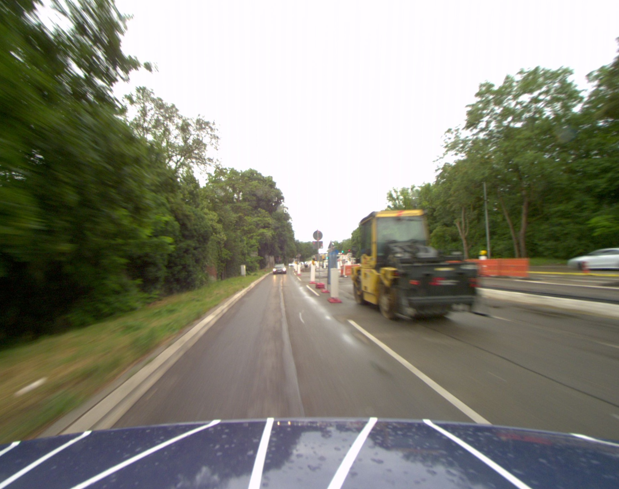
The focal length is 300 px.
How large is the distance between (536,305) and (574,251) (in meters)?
24.0

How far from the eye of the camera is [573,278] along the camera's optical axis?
58.8 ft

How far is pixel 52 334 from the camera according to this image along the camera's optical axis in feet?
29.8

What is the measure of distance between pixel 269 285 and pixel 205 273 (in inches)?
247

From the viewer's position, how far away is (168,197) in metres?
14.9

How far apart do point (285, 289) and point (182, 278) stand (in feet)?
19.6

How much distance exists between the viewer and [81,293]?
9838 mm

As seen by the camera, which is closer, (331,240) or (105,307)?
(105,307)

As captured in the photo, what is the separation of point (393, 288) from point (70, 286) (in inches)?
418

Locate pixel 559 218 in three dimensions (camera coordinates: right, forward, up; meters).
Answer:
(20.86, 29.20, 2.05)

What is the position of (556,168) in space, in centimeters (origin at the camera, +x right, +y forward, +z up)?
(1865, 2673, 567)

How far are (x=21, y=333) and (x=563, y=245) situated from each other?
36.3 m

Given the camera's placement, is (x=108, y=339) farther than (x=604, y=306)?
No

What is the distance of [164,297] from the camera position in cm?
1527

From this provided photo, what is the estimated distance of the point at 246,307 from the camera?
11.2 metres

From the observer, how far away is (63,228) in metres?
5.63

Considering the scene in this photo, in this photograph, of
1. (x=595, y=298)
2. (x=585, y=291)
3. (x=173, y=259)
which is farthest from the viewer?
(x=173, y=259)

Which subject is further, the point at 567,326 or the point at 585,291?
the point at 585,291

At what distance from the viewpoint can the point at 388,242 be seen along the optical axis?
895 cm

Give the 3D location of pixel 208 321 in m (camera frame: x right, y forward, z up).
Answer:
(-2.82, 7.93, -2.10)

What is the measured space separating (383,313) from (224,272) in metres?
24.8

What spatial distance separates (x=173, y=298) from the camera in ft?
47.2

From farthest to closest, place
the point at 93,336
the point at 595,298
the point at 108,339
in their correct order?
the point at 595,298, the point at 93,336, the point at 108,339
